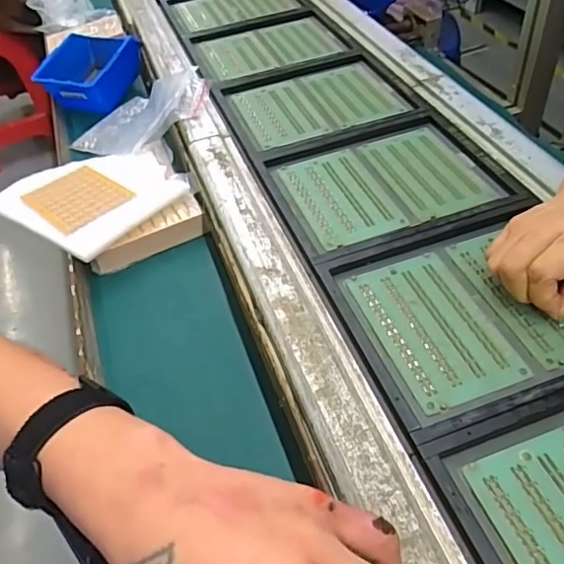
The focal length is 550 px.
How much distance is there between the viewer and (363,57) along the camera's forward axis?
2.396ft

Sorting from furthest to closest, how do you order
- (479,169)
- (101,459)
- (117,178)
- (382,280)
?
(117,178)
(479,169)
(382,280)
(101,459)

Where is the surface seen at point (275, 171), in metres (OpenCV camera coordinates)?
(-0.007, -0.117, 0.585)

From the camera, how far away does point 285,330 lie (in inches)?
16.79

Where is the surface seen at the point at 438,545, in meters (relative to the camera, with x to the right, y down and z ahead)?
(0.088, 0.149, 0.312)

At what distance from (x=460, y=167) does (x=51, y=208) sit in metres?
0.440

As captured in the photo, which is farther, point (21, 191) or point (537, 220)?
point (21, 191)

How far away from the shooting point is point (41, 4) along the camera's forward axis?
104.5 cm

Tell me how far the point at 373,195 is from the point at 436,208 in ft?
0.202

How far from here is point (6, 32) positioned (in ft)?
5.446

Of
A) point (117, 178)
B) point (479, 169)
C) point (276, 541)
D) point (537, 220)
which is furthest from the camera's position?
point (117, 178)

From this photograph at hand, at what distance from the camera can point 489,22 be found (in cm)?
233.4

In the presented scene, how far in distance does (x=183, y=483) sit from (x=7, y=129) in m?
1.966

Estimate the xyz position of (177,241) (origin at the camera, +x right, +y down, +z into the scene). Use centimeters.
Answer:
(-11.3, -4.4, 59.8)

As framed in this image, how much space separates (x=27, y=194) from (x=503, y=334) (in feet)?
1.725

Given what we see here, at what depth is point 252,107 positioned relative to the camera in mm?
689

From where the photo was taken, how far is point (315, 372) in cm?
39.8

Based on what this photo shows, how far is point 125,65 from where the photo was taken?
83.4 centimetres

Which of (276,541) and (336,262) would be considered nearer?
(276,541)

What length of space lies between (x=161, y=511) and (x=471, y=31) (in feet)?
8.410

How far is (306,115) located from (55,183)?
307 millimetres

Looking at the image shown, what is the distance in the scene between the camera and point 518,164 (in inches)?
21.61

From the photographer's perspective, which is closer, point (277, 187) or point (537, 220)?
point (537, 220)
